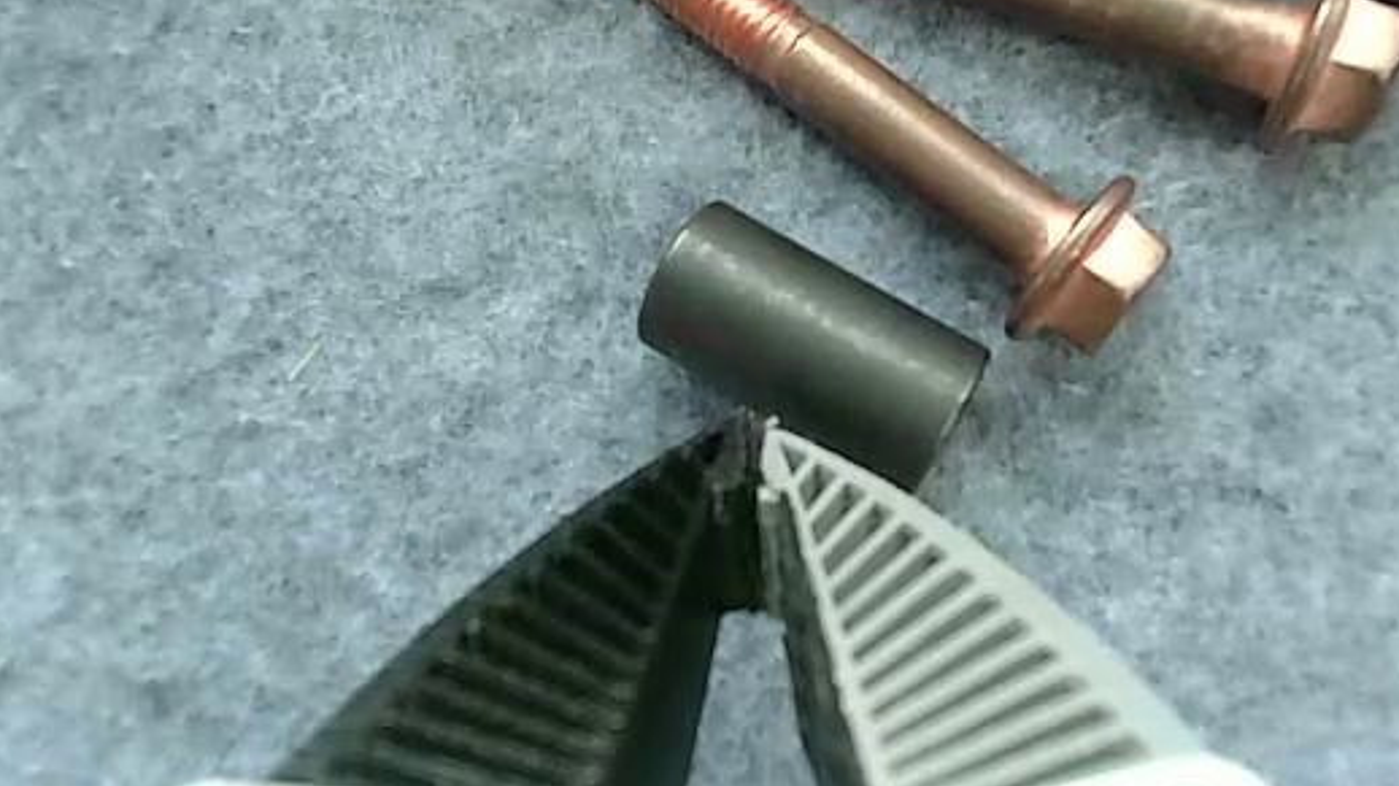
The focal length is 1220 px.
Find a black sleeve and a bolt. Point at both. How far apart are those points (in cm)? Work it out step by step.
Black sleeve: pixel (811, 349), depth ≈ 12.3 cm
Bolt: pixel (865, 122), depth ≈ 13.2 cm
Difference across the image ≈ 2.5 cm
Depth difference = 13.2 − 12.3 = 0.9 cm
Straight-line distance = √(difference across the image² + depth difference²) = √(2.5² + 0.9²) = 2.7 cm
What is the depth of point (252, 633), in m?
0.144
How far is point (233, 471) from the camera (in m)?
0.146
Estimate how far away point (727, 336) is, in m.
0.125
